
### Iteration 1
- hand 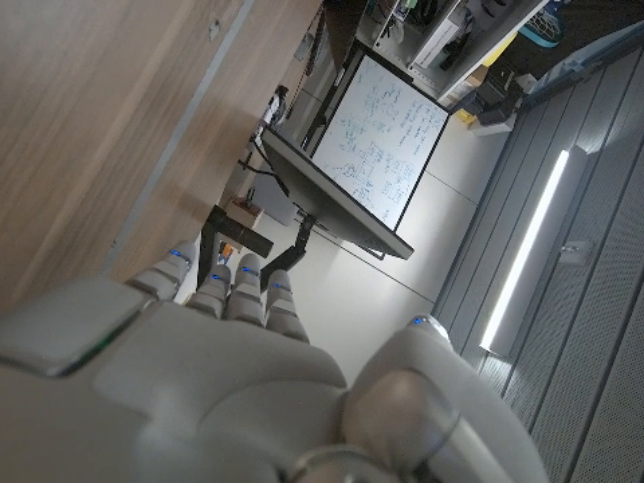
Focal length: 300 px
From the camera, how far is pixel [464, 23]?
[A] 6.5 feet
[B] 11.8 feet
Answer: [A]
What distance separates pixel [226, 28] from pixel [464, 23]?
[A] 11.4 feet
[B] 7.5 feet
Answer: [B]

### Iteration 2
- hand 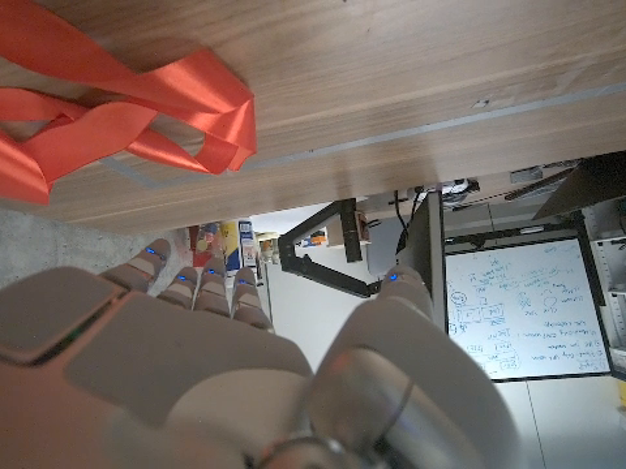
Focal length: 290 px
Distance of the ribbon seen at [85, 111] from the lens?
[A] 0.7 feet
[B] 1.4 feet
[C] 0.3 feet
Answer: [A]
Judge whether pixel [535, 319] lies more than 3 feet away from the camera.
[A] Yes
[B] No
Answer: [A]
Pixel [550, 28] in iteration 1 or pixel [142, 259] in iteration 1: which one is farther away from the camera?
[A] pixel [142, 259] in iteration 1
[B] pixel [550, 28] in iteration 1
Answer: [B]
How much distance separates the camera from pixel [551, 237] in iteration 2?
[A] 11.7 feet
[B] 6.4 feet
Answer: [B]
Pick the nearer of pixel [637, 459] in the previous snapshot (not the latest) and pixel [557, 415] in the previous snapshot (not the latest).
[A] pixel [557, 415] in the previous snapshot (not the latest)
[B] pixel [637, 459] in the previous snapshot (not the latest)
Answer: [B]
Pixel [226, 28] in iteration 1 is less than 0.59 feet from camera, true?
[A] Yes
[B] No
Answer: [B]
